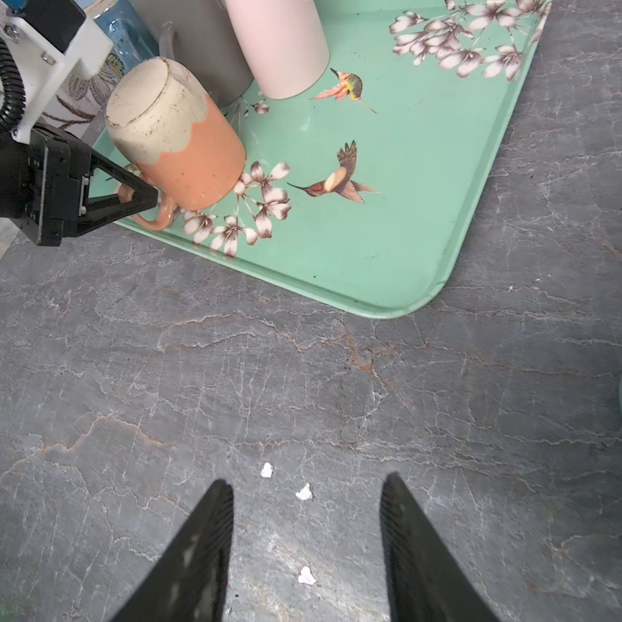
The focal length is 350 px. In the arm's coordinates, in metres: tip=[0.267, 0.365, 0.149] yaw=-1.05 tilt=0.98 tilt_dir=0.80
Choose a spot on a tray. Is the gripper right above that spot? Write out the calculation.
Tray: pixel (370, 255)
Spot straight below the gripper: (390, 490)
Error right in the picture ≈ 0.004 m
Error up in the picture ≈ 0.146 m
Picture right, in the arm's axes = (cos(yaw), sin(yaw)) = (cos(-1.05), sin(-1.05)) = (0.498, -0.867)
Picture up, in the arm's axes = (-sin(yaw), cos(yaw)) = (0.867, 0.498)
Move = error right * picture right + error up * picture up = 0.004 * (0.498, -0.867) + 0.146 * (0.867, 0.498) = (0.129, 0.069) m
Goal = tip + move = (0.267, 0.365) + (0.129, 0.069) = (0.396, 0.434) m
Length of the move = sqrt(0.129^2 + 0.069^2) = 0.146 m
Lined up (within 0.02 m)? 0.146 >= 0.02, so no
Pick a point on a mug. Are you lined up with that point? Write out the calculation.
Mug: pixel (169, 128)
Spot straight below the gripper: (390, 490)
Error right in the picture ≈ -0.127 m
Error up in the picture ≈ 0.240 m
Picture right, in the arm's axes = (cos(yaw), sin(yaw)) = (cos(-1.05), sin(-1.05)) = (0.498, -0.867)
Picture up, in the arm's axes = (-sin(yaw), cos(yaw)) = (0.867, 0.498)
Move = error right * picture right + error up * picture up = -0.127 * (0.498, -0.867) + 0.240 * (0.867, 0.498) = (0.145, 0.230) m
Goal = tip + move = (0.267, 0.365) + (0.145, 0.230) = (0.412, 0.595) m
Length of the move = sqrt(0.145^2 + 0.230^2) = 0.272 m
Lined up (within 0.02 m)? 0.272 >= 0.02, so no
